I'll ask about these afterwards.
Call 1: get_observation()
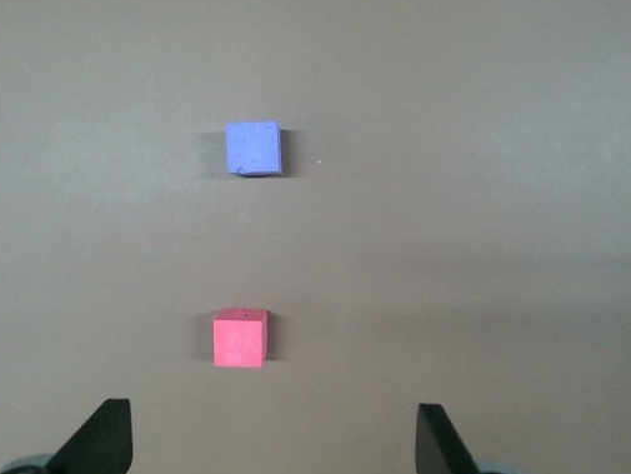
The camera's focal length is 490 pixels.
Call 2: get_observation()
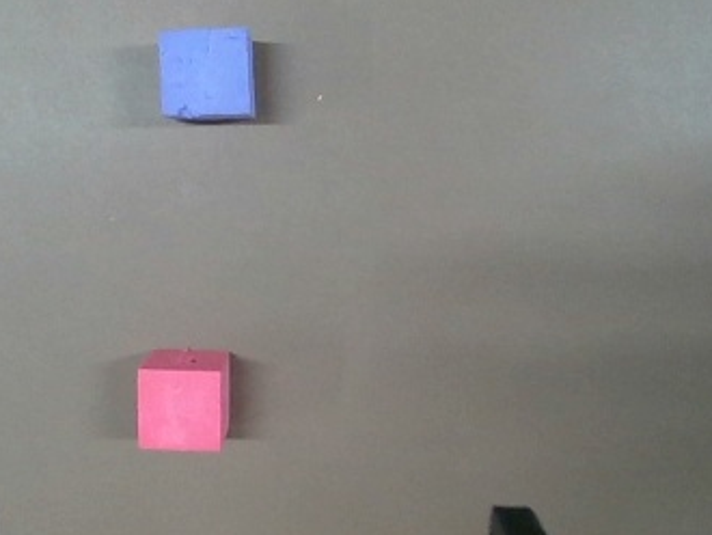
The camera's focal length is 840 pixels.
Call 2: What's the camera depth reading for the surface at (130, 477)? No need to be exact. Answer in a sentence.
Looking through the camera, the surface at (130, 477) is about 26 in away.
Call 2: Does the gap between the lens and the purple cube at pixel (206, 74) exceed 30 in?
no
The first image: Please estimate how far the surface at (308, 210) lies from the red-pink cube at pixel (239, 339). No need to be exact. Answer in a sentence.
The 3D distance between the surface at (308, 210) and the red-pink cube at pixel (239, 339) comes to 7 in.
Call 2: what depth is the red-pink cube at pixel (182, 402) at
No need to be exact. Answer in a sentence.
The z-distance from the camera to the red-pink cube at pixel (182, 402) is 23 in.
